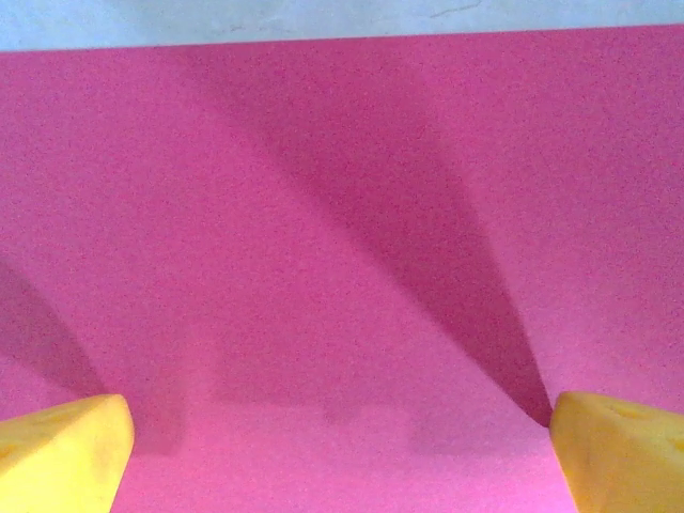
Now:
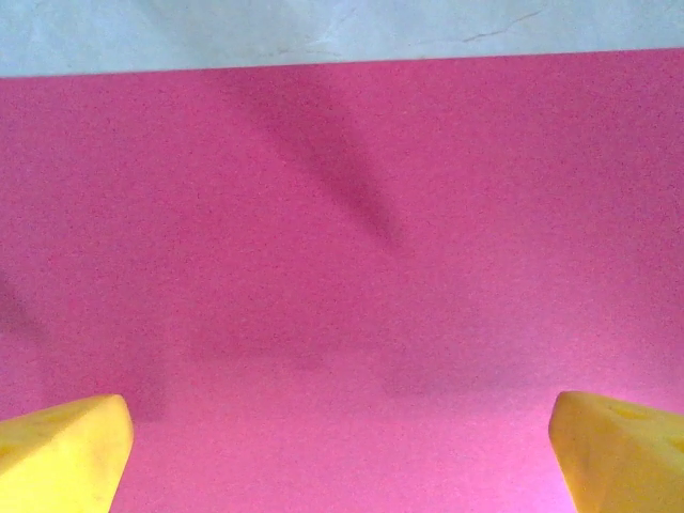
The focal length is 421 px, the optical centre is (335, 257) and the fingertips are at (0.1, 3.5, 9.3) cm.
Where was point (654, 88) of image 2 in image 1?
[653, 69]
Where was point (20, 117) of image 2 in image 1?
out of view
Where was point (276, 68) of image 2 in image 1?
[231, 46]
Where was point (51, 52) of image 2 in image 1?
[3, 27]
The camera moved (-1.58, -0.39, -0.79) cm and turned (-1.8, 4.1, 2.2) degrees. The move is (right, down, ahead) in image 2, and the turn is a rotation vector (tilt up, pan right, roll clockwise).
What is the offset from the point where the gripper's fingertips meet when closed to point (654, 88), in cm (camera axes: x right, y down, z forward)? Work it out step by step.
Same point in image 1: (653, 69)
Lens distortion: small
Without the rotation = (653, 69) rotated by (1.8, -4.1, -2.2) degrees = (605, 51)
Shift in x = 605 - 654 = -49 px
Pixels from centre = 605 - 335 = 270 px
Depth = (focal length * move right - pixels from centre * move ahead) / shift = (421 * (-1.58) - 270 * (-0.79)) / (-49) = (-665.18 - (-213.3)) / (-49) = -451.88 / (-49) = 9.2 cm
Right of the camera ≈ 7.1 cm
Down from the camera ≈ -3.8 cm
From the fingertips = (right, down, depth) - fingertips = (7.1, -3.8, 9.2) - (0.1, 3.5, 9.3) = (7.0, -7.3, -0.1) cm
Between the fingers? no
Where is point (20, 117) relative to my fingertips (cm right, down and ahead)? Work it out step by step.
Same point in image 1: out of view, so can't triangulate
Estimated depth ≈ 8.6 cm
Right of the camera = (x - centre x) * depth / focal length = (20 - 335) * 8.6 / 421 = -6.4 cm
Down from the camera = (y - centre y) * depth / focal length = (117 - 257) * 8.6 / 421 = -2.9 cm
From the fingertips = (right, down, depth) - fingertips = (-6.4, -2.9, 8.6) - (0.1, 3.5, 9.3) = (-6.5, -6.4, -0.7) cm
Between the fingers? no
